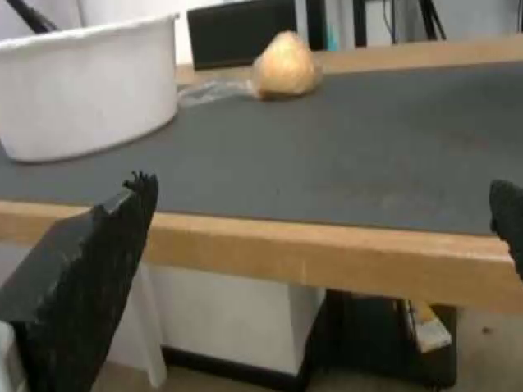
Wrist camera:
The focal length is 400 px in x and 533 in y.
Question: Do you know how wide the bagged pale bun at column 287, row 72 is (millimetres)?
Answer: Approximately 80mm.

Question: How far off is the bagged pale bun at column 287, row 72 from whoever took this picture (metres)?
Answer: It's roughly 0.501m from the lens.

